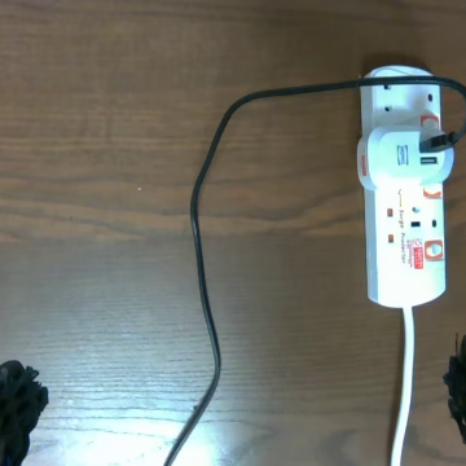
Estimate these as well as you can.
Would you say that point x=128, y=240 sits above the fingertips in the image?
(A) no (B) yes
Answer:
B
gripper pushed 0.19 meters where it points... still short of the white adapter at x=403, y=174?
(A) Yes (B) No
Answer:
A
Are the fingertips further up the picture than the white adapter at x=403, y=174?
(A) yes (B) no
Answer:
B
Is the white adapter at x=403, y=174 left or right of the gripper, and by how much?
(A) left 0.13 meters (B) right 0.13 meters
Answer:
B
